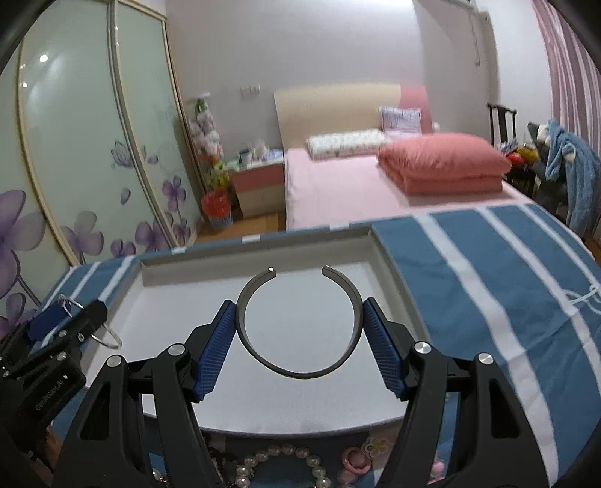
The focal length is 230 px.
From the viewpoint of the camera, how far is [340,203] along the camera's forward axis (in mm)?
1062

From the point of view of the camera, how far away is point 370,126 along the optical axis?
6.081 ft

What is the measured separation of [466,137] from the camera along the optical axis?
0.951 metres

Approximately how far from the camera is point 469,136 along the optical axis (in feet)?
3.207

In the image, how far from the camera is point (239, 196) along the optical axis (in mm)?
1928

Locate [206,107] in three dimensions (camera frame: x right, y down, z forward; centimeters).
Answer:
(-81.2, -117.8, 163.8)

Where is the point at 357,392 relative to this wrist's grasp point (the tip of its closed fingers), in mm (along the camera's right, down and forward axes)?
(40, 72, 11)

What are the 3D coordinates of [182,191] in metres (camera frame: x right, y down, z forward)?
(-1.011, -0.449, 1.773)

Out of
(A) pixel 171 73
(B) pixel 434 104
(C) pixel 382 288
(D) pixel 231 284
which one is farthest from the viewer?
(B) pixel 434 104

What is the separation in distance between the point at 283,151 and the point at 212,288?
1.967 meters

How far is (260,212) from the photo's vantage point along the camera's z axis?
79.16 inches

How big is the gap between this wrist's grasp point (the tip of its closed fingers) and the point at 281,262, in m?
0.145

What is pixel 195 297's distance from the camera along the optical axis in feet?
0.819

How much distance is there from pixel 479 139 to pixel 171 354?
1505 mm

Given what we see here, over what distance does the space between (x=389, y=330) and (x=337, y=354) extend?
10.5cm

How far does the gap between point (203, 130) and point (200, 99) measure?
0.977 ft

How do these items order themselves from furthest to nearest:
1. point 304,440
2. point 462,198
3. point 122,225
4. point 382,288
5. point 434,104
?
point 434,104 → point 122,225 → point 462,198 → point 382,288 → point 304,440

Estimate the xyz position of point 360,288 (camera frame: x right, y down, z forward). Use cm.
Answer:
(6.0, 4.5, 22.5)

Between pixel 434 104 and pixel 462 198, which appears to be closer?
pixel 462 198

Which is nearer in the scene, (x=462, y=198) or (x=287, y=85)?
(x=462, y=198)

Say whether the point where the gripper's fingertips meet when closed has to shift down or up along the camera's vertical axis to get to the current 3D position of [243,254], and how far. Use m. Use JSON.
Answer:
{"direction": "up", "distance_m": 0.023}

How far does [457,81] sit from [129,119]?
2968 millimetres

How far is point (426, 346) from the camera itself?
6.9 cm

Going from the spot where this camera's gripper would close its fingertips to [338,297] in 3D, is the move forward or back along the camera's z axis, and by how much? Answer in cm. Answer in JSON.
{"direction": "forward", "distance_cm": 9.2}

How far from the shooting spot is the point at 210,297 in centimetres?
24.6

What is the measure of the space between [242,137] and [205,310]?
2.066 m

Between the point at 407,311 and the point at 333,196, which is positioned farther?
the point at 333,196
